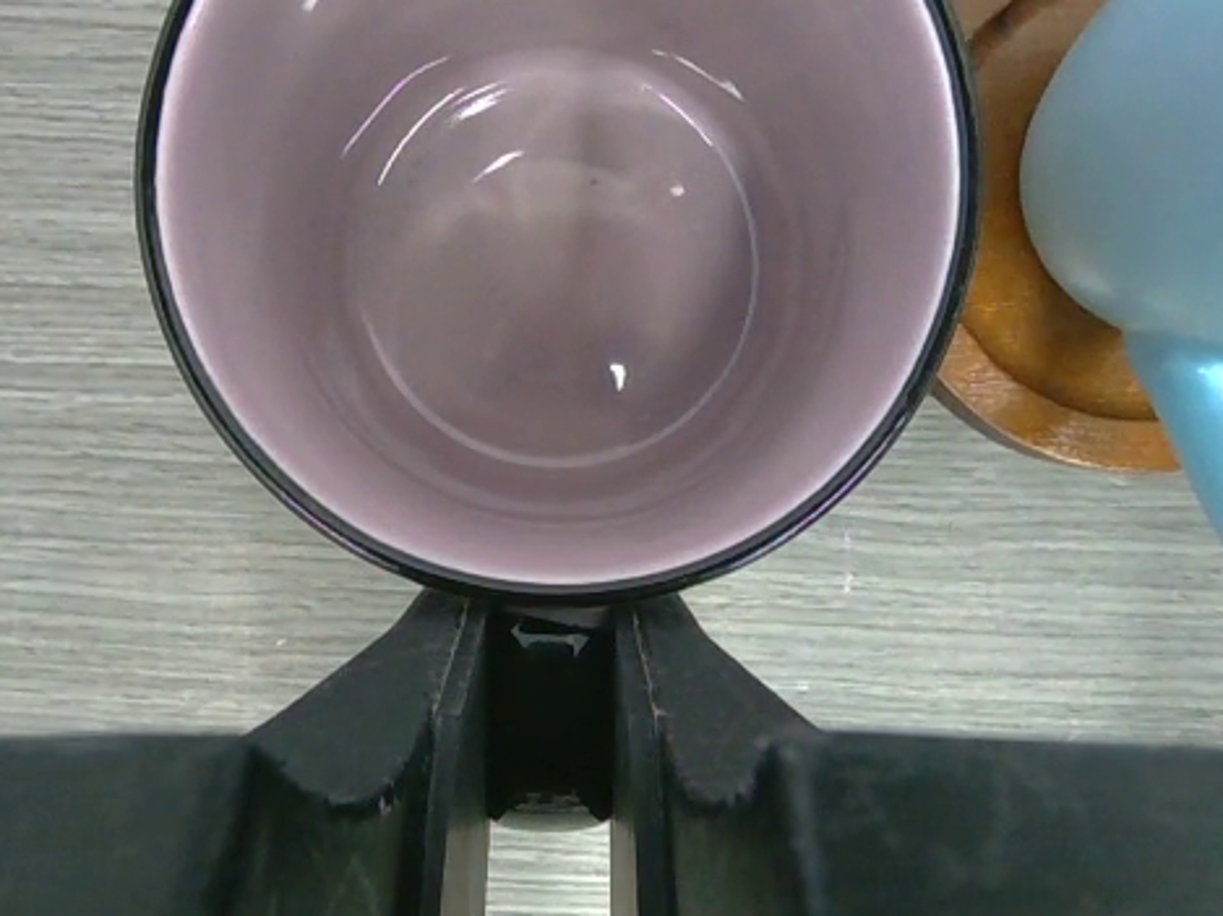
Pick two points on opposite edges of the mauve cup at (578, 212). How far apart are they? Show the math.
Actual size ≈ 8.6 cm
Edge pixels: (142, 212), (973, 212)
Size in pixels = 973 − 142 = 831 px
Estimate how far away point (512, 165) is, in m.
0.144
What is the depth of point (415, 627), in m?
0.109
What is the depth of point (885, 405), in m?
0.103
